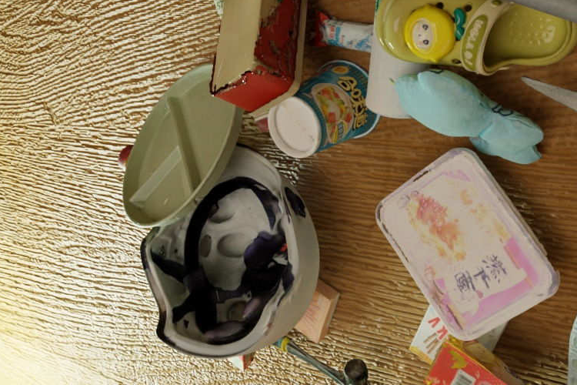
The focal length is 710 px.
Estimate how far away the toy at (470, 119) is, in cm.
68.8
